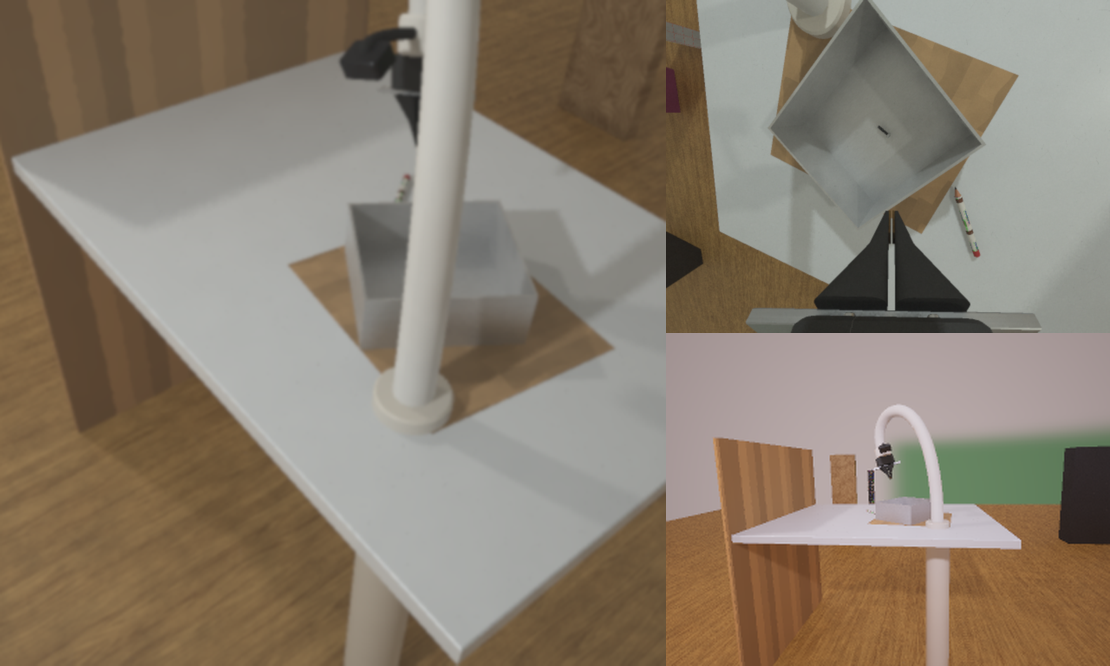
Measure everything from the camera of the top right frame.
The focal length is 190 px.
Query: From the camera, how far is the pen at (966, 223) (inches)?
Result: 11.8 in
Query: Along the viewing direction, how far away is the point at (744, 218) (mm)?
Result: 460 mm
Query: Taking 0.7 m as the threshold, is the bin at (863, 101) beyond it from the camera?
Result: no
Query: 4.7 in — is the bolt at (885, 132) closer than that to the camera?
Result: no
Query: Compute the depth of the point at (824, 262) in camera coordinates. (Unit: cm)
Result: 43.2 cm
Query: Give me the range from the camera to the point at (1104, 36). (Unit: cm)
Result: 20.4 cm
